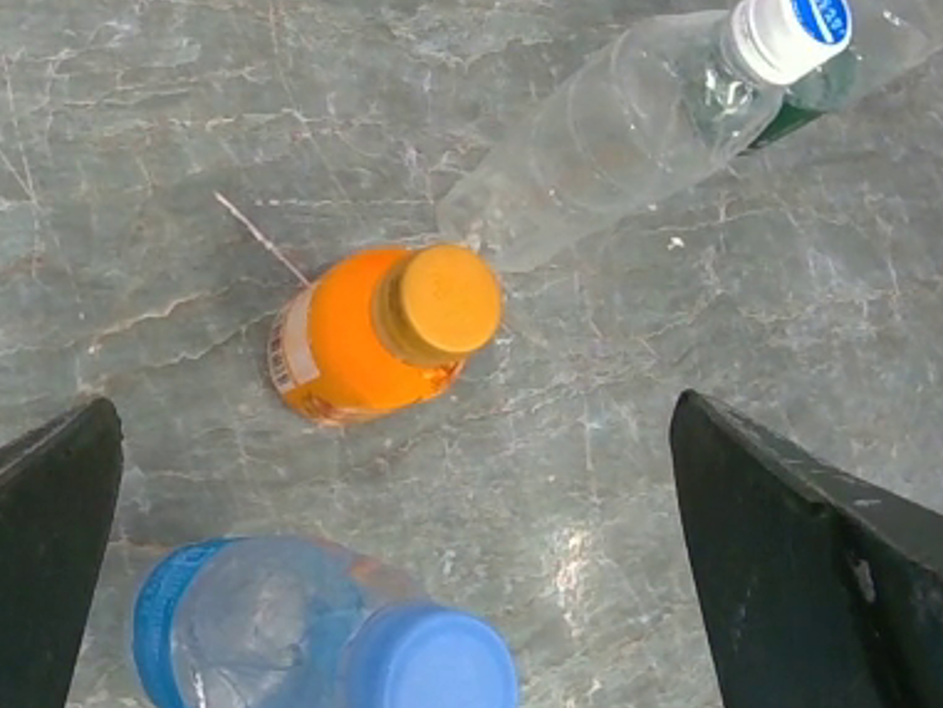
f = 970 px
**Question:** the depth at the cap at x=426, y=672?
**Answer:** The distance between the lens and the cap at x=426, y=672 is 19.0 cm.

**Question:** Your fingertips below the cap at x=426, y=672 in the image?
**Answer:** No.

